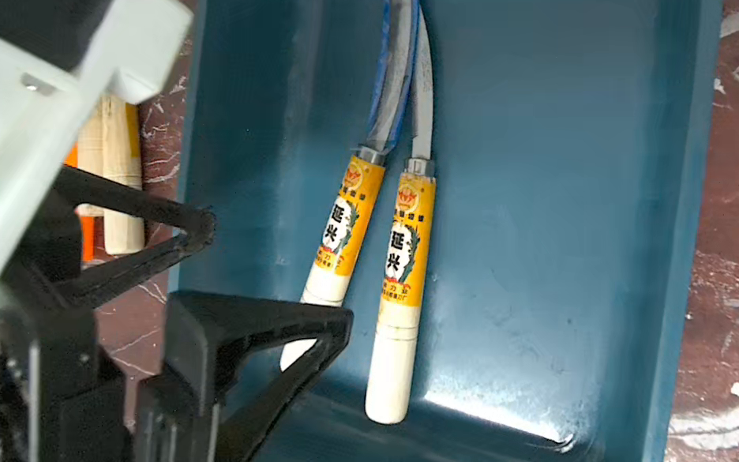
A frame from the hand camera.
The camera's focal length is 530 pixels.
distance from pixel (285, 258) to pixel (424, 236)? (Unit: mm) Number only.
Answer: 102
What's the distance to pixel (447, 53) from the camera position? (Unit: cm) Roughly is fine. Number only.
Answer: 30
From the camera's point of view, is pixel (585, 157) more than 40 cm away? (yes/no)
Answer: no
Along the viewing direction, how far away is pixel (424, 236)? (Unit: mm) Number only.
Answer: 290
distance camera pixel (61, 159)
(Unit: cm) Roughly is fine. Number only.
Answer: 15
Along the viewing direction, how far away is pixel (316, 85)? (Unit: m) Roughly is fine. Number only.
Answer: 0.34
